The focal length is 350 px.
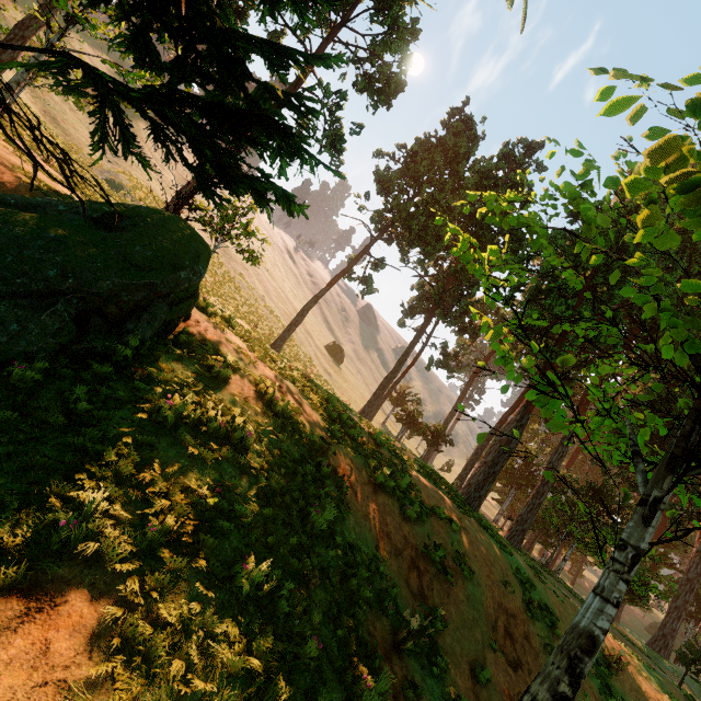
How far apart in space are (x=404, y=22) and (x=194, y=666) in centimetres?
2682

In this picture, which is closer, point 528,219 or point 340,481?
point 528,219

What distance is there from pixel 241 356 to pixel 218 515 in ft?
18.4

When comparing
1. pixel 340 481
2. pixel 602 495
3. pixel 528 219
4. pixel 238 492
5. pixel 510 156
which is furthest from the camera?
pixel 510 156

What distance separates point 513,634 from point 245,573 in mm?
10430

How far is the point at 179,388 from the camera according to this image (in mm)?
6805

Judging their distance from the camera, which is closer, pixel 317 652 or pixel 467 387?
pixel 317 652

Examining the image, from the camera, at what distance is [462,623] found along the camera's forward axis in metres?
9.56

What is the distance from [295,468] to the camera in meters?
7.66

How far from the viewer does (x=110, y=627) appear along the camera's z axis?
11.4 feet

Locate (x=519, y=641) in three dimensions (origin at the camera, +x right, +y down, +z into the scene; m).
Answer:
(5.21, 8.95, 10.79)

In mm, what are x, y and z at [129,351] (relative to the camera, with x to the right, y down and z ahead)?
(-4243, 11, 6738)

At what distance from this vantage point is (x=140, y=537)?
4.26 metres

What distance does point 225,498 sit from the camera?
17.9 feet

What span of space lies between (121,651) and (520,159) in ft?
128

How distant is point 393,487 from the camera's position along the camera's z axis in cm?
1110

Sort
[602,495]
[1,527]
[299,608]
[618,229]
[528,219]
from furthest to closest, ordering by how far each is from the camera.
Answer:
1. [602,495]
2. [618,229]
3. [528,219]
4. [299,608]
5. [1,527]

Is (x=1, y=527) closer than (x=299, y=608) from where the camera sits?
Yes

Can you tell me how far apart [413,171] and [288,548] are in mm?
26502

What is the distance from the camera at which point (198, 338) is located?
29.2 ft

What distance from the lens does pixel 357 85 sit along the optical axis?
2516cm

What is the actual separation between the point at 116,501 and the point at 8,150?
1075 cm

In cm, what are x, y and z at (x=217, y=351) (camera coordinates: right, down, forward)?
(-341, 1, 898)
